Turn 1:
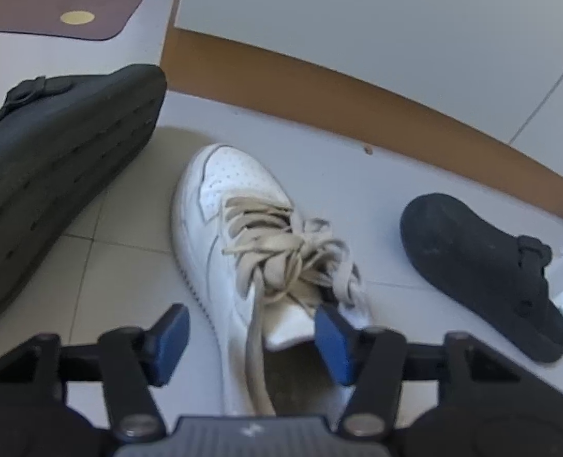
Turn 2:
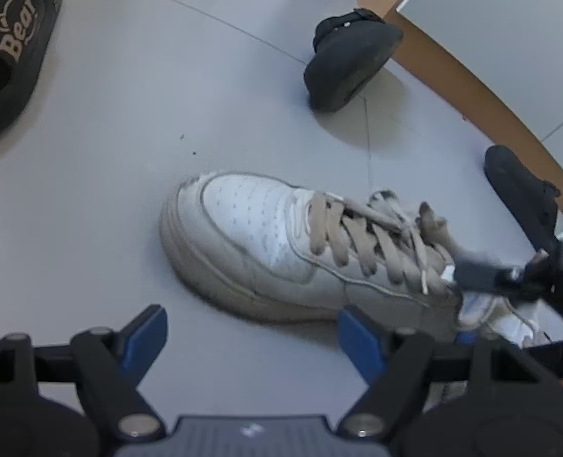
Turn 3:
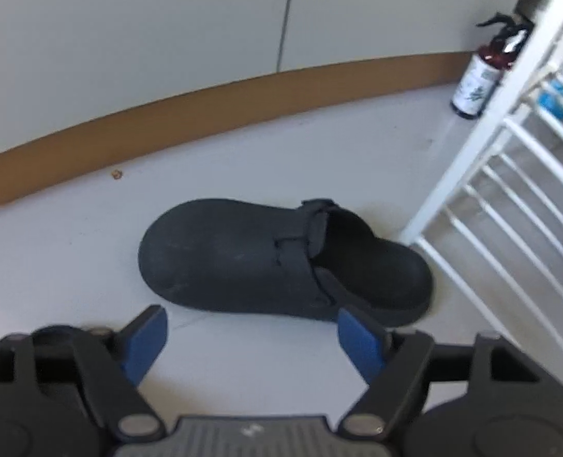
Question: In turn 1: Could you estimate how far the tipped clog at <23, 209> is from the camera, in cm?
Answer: 18.7

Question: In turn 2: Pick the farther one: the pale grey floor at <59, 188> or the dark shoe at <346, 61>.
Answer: dark shoe

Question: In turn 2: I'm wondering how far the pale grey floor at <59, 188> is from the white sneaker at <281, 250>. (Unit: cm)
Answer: 16.7

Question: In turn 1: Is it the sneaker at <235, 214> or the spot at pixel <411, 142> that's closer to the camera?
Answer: sneaker at <235, 214>

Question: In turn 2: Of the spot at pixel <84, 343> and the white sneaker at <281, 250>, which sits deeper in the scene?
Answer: white sneaker at <281, 250>

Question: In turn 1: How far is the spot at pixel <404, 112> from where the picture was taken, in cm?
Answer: 46.1

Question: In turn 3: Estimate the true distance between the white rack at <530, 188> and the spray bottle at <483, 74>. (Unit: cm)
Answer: 19.8

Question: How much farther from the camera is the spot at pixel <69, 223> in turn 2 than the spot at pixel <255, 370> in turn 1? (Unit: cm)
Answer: 5.7

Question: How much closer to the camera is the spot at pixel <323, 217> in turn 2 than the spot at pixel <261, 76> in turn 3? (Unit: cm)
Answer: 17.5

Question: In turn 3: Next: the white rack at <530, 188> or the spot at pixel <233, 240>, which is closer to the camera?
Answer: spot at pixel <233, 240>

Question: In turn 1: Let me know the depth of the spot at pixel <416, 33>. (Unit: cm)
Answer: 36.2

